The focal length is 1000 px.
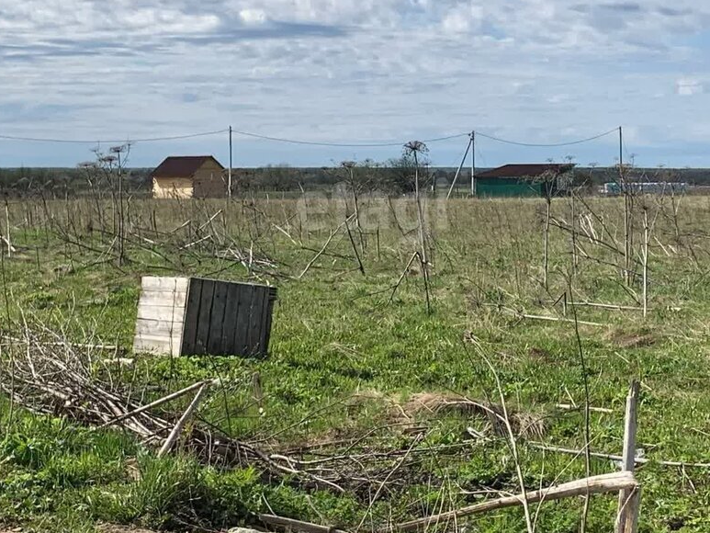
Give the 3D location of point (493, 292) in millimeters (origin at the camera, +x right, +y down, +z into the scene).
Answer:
(1733, 327, 12448)

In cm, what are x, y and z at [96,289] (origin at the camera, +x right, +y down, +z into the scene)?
(-363, 32, 1410)

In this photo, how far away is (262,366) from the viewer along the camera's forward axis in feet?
28.5

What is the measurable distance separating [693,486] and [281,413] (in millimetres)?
2913

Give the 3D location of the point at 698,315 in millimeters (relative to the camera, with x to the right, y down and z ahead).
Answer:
(3838, 549, 11093)

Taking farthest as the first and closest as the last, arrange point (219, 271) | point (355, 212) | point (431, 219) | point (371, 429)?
point (431, 219) → point (355, 212) → point (219, 271) → point (371, 429)

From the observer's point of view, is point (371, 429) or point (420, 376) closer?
point (371, 429)

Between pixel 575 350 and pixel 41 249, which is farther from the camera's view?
pixel 41 249

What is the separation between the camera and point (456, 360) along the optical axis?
895 cm

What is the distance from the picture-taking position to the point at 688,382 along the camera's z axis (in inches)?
316

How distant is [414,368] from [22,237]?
1576 cm

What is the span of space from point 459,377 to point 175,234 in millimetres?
12067

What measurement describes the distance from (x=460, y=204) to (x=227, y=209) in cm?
611

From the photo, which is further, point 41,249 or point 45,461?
point 41,249

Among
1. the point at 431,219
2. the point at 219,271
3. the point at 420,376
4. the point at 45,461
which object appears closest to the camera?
the point at 45,461

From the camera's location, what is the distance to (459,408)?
6918 millimetres

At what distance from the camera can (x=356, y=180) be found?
2107 centimetres

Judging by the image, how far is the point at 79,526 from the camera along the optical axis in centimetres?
438

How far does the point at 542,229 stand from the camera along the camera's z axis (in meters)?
21.3

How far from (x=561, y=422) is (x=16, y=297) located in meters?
8.20

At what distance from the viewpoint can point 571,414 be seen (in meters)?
6.96

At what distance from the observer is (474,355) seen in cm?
921

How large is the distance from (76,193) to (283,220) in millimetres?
9135
